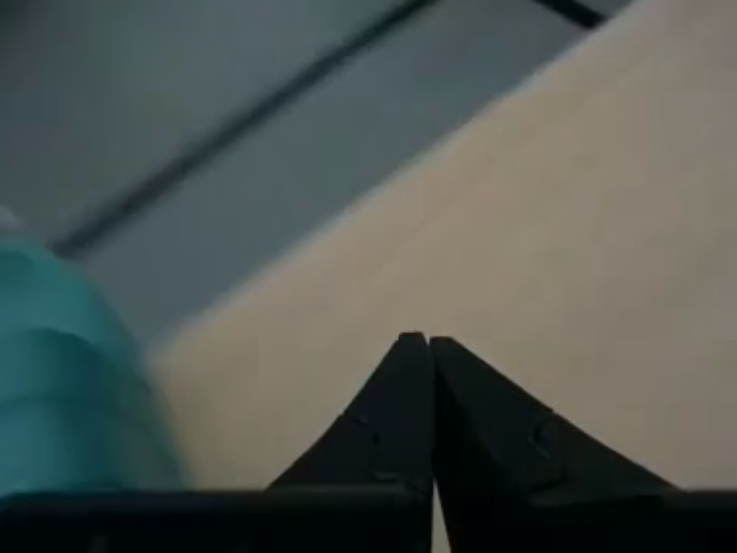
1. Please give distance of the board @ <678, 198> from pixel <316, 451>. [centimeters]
About 17.5 centimeters, straight-line.
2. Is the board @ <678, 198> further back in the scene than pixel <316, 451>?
Yes
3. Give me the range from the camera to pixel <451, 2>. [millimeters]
Its depth is about 1684 millimeters.
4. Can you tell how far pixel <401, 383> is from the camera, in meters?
Depth: 0.084 meters.
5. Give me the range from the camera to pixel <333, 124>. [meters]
Looks like 1.535 meters.
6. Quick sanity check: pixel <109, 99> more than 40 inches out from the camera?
Yes
